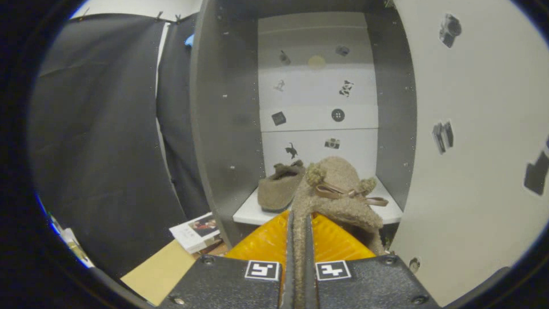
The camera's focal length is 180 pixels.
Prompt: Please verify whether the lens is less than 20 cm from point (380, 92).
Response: no

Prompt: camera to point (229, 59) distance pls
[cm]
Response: 36.5 cm

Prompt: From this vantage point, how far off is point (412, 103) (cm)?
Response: 24.0 cm

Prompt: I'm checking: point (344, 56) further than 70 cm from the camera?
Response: no

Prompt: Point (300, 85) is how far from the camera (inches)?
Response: 19.6 in

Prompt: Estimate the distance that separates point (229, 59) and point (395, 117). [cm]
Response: 40.9 cm

